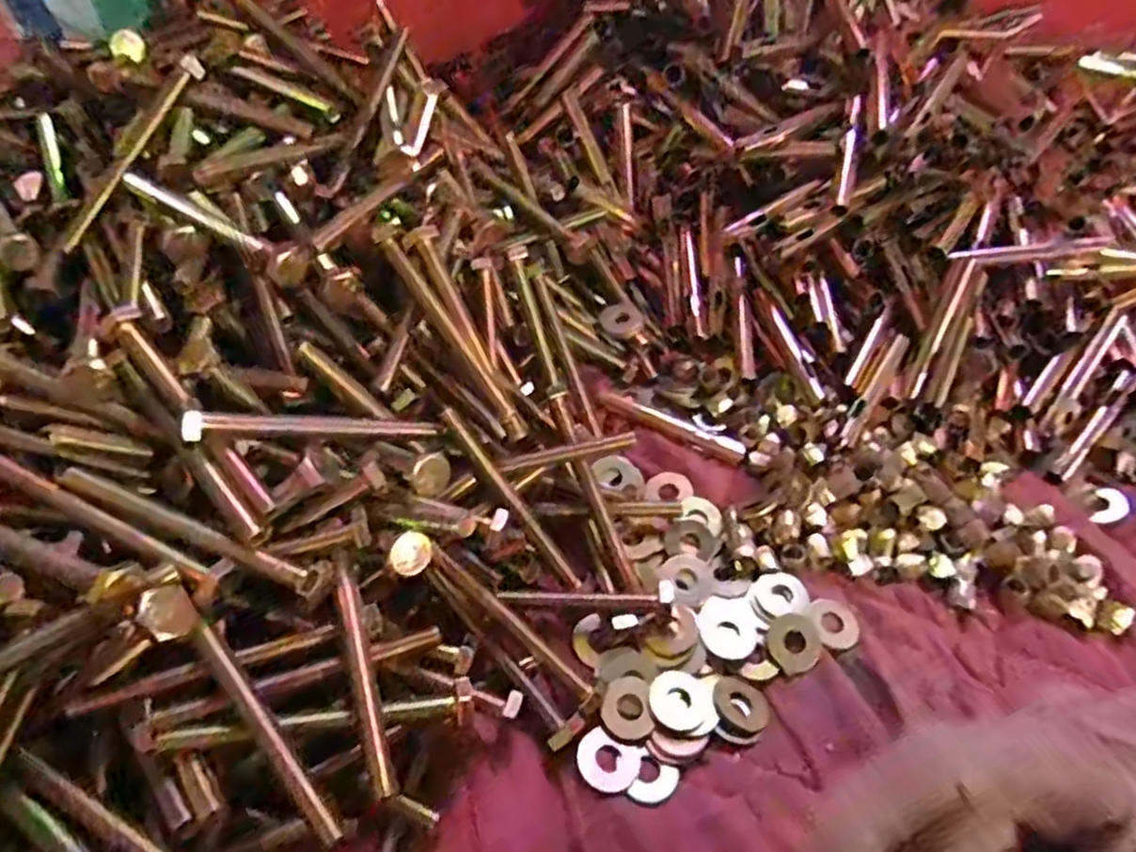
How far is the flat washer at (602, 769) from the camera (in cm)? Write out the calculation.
Edge pixels: (578, 744), (638, 776)
Physical size ≈ 2.7 cm
Size in the image = sqrt((638 - 578)^2 + (776 - 744)^2) = 68 px
Focal length ≈ 720 px
Depth = focal length * physical size / size in the image = 720 * 2.7 / 68 = 28.6 cm
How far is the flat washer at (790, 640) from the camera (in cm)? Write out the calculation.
Edge pixels: (792, 612), (792, 676)
Physical size ≈ 2.8 cm
Size in the image = 676 - 612 = 64 px
Depth = focal length * physical size / size in the image = 720 * 2.8 / 64 = 31.5 cm
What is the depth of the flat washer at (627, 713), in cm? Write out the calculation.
Edge pixels: (627, 675), (627, 743)
Physical size ≈ 2.8 cm
Size in the image = 743 - 675 = 68 px
Depth = focal length * physical size / size in the image = 720 * 2.8 / 68 = 29.6 cm
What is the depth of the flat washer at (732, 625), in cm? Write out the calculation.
Edge pixels: (696, 622), (758, 622)
Physical size ≈ 2.8 cm
Size in the image = 758 - 696 = 62 px
Depth = focal length * physical size / size in the image = 720 * 2.8 / 62 = 32.5 cm
